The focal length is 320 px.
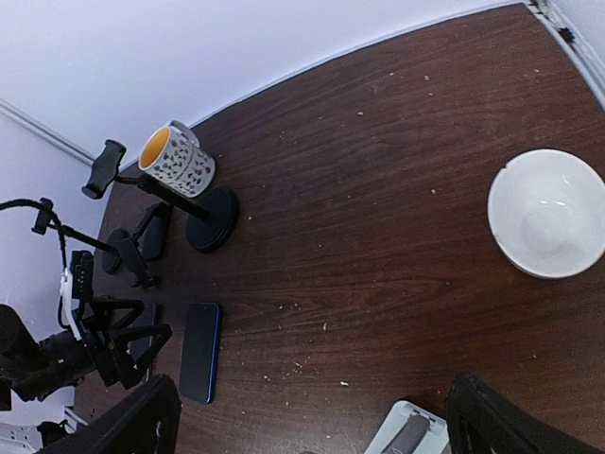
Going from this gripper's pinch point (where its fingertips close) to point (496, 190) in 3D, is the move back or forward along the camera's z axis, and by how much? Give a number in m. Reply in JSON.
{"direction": "forward", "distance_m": 0.153}

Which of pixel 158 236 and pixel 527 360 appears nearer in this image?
pixel 527 360

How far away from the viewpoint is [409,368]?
11.25 inches

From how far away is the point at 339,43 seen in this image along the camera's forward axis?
52.7 centimetres

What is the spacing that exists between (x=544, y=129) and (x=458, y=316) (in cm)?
24.1

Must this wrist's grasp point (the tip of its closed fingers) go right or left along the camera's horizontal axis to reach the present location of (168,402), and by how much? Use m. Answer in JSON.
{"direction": "left", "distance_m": 0.047}

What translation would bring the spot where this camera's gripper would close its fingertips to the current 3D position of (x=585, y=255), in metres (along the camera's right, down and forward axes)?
(0.222, -0.030, 0.097)

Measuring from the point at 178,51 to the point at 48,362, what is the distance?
1.881ft

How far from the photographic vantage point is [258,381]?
364mm

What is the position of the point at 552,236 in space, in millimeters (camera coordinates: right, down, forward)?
(237, 12, 247)

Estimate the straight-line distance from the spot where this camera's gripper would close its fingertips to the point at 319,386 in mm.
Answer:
263

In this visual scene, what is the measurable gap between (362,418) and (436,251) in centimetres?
19.2

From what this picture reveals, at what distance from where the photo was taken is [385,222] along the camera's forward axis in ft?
1.19

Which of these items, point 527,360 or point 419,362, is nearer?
point 527,360

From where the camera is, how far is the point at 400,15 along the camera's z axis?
0.46 metres

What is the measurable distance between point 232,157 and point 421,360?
45.1 centimetres

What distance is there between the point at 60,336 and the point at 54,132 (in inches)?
29.84

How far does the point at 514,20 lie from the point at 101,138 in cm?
100.3

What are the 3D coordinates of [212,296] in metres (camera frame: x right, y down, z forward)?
(-0.141, 0.107, 0.457)

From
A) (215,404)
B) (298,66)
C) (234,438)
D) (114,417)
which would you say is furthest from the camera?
(298,66)

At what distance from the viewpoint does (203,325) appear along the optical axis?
16.99 inches

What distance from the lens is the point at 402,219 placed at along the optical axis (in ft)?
1.16

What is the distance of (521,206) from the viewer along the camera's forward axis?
24.9 cm

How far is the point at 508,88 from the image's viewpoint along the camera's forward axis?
0.34m

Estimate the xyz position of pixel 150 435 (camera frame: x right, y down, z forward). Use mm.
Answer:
(-48, 64, 75)

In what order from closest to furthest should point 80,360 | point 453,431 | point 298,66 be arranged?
point 453,431, point 80,360, point 298,66

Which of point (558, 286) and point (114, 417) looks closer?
point (114, 417)
